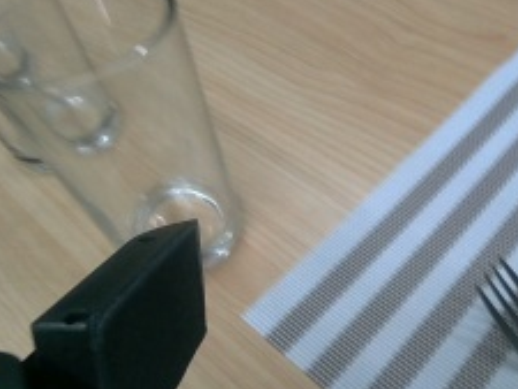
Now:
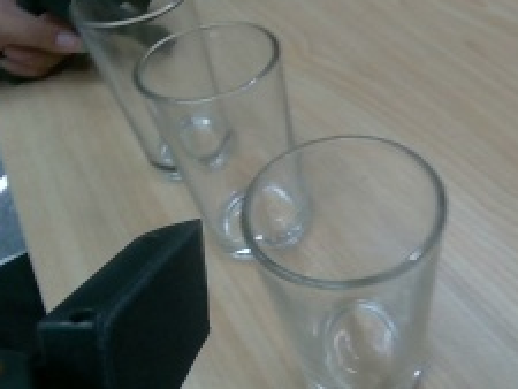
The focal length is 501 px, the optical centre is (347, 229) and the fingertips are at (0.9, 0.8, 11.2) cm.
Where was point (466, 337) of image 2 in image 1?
[282, 192]
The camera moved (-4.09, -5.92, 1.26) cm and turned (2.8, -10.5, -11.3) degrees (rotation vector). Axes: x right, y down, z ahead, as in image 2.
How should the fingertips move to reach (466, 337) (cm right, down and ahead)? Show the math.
Match in image 1: (282, 192)
Lens distortion: small
Without the rotation = (282, 192) rotated by (-2.8, 10.5, 11.3) degrees = (380, 214)
Parallax in y = 214 - 337 = -123 px
Pixels from centre = 214 - 229 = -15 px
Depth = (focal length × move down - pixels from centre × move ahead) / parallax = (501 × (-5.92) - (-15) × 1.26) / (-123) = (-2965.92 - (-18.9)) / (-123) = -2947.02 / (-123) = 24.0 cm
Right of the camera = (x - centre x) × depth / focal length = (466 - 347) × 24.0 / 501 = 5.7 cm
Down from the camera = (y - centre y) × depth / focal length = (337 - 229) × 24.0 / 501 = 5.2 cm
Offset = (right, down, depth) - fingertips = (5.7, 5.2, 24.0) - (0.9, 0.8, 11.2) = (4.8, 4.4, 12.8) cm
Between the fingers? no
